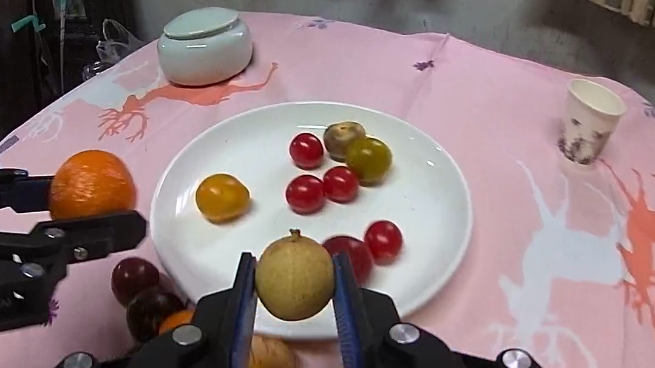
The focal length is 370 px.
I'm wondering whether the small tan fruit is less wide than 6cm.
yes

